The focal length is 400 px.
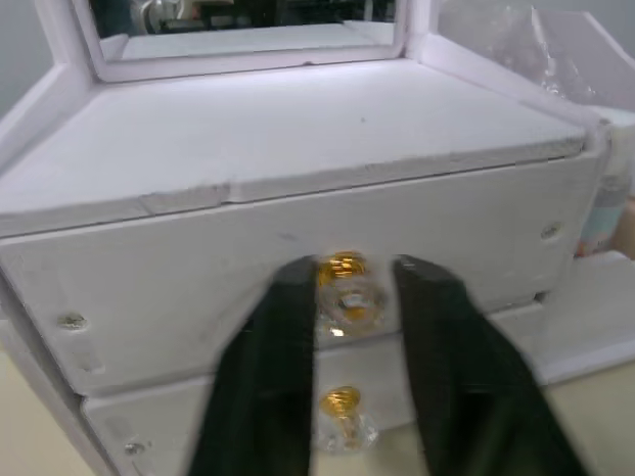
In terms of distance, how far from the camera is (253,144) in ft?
0.32

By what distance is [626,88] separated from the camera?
21.3cm

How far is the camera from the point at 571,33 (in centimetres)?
24.2

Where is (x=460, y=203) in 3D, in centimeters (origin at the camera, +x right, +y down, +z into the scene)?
(3.6, -0.9, 10.0)

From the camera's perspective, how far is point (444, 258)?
0.11 metres

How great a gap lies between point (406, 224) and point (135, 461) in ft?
0.37

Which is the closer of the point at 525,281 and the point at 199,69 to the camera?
the point at 525,281

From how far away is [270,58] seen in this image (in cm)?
19.0

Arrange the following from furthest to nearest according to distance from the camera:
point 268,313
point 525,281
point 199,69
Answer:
point 199,69 → point 525,281 → point 268,313

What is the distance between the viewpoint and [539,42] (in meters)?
0.27

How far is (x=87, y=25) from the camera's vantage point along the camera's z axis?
0.16 metres

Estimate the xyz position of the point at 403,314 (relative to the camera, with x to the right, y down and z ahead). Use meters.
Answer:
(0.020, 0.017, 0.091)

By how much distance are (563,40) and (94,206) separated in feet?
0.94

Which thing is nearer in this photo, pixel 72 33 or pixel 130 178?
pixel 130 178

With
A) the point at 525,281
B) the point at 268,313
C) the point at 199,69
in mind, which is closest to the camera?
the point at 268,313

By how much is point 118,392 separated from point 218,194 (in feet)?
0.22

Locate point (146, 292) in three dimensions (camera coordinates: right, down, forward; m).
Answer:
(-0.039, 0.012, 0.092)

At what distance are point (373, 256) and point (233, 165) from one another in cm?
3.9

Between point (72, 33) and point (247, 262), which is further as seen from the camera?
point (72, 33)

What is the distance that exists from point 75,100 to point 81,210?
94mm

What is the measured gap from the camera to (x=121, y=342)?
0.10m

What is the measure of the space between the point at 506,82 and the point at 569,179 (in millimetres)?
56

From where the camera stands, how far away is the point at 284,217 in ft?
0.29
